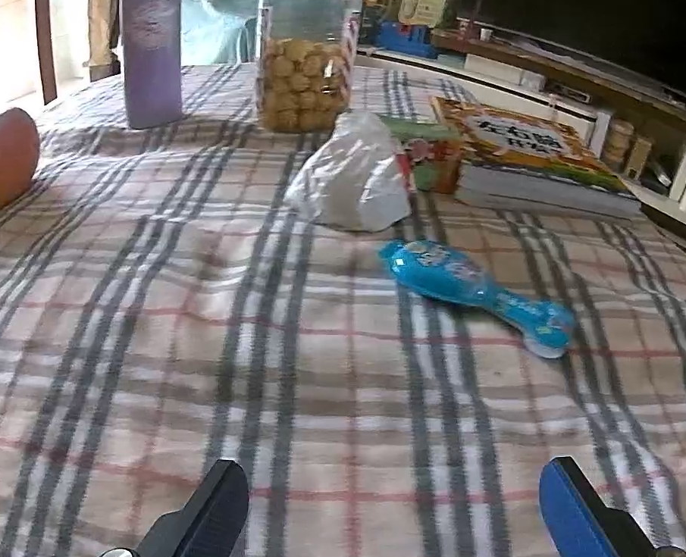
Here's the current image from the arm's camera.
**Question:** What's the depth to point column 661, row 167?
1. 1442 millimetres
2. 966 millimetres
**Answer:** 1.

**Question:** Estimate the real-world distance between point column 661, row 167 and point column 553, row 292.
1. 1669 millimetres
2. 760 millimetres
**Answer:** 1.

**Question:** From this vantage point, how far off is point column 380, row 383?
1. 369 millimetres
2. 732 millimetres
3. 186 millimetres
4. 1453 millimetres
**Answer:** 3.

**Question:** In three-dimensional space, how far apart are point column 643, row 480 and point column 253, row 420?
1. 306 millimetres
2. 159 millimetres
**Answer:** 2.

